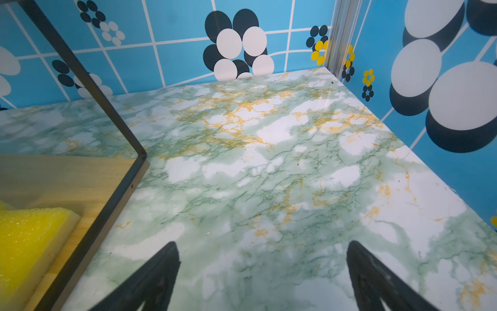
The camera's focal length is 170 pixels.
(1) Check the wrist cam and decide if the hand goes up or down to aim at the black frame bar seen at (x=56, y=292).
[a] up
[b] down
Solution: b
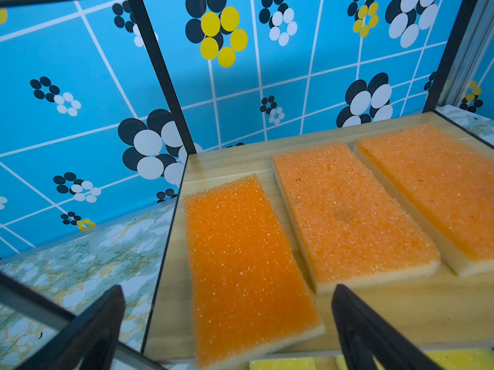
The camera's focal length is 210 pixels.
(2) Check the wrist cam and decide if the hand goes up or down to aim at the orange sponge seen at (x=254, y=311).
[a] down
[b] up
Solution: a
